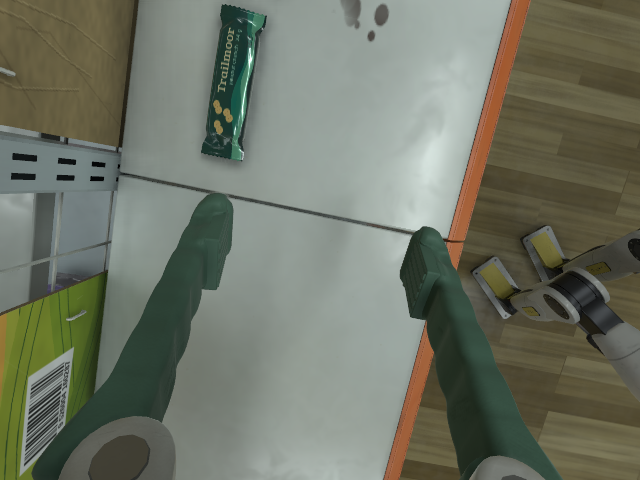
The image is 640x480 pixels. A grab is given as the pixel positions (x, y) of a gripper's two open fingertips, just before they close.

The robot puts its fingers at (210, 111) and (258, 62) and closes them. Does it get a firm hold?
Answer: No

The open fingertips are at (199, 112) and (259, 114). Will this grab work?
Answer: Yes

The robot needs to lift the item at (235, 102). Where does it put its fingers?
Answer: [[200, 80], [267, 94]]

